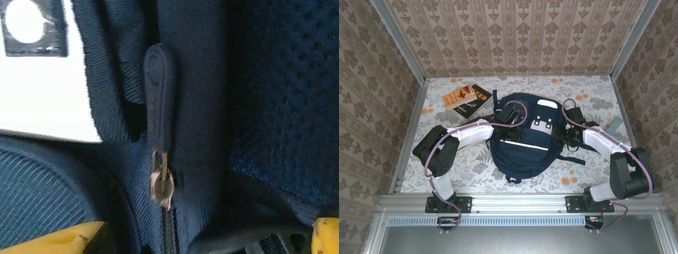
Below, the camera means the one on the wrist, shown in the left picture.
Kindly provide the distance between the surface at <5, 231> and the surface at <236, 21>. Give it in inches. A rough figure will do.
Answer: Approximately 4 inches.
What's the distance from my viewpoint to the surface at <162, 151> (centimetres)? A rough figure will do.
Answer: Approximately 10 centimetres.
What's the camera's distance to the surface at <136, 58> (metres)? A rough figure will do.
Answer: Approximately 0.10 metres.
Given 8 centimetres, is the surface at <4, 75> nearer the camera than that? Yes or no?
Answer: No.
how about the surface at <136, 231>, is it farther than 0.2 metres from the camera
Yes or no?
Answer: No.
